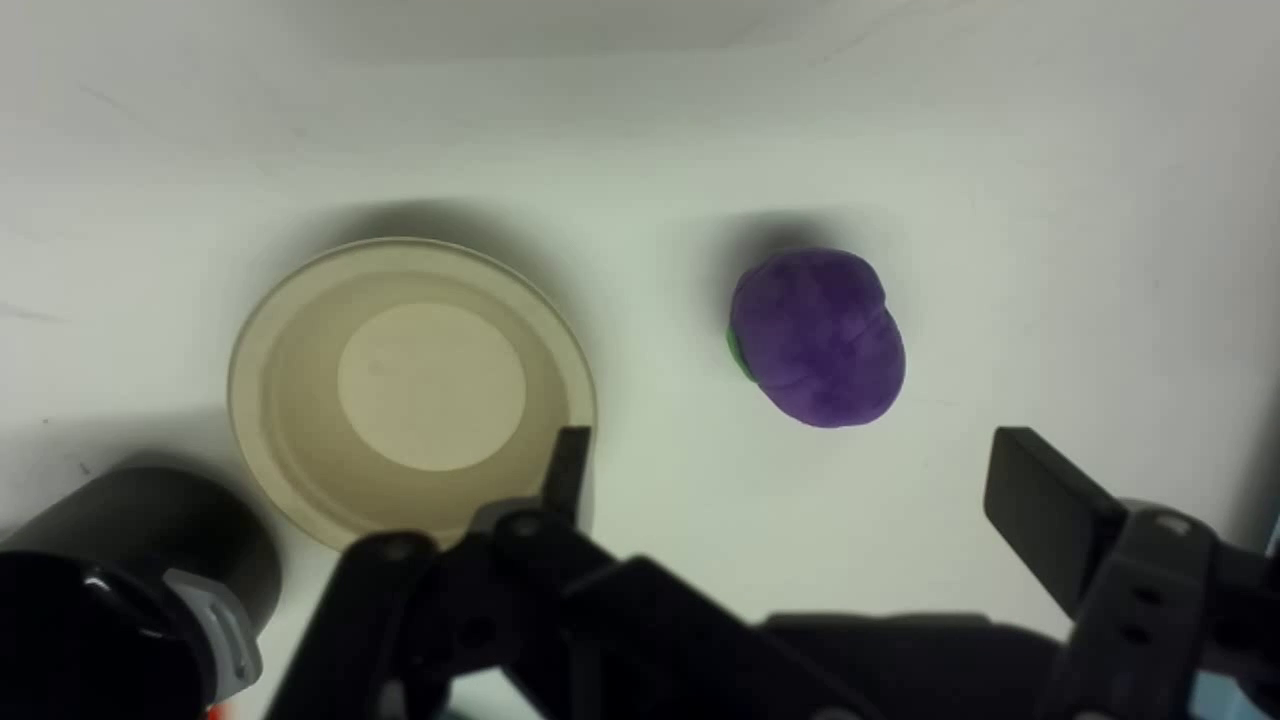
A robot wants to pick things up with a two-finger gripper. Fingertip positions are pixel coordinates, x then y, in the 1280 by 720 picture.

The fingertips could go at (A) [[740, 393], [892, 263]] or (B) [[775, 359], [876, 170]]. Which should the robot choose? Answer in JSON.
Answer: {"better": "A", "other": "finger_hits_object"}

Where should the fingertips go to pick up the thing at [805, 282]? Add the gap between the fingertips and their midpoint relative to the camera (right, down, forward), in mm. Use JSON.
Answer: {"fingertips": [[736, 396], [895, 258]], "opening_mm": 90, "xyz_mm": [74, -15, 320]}

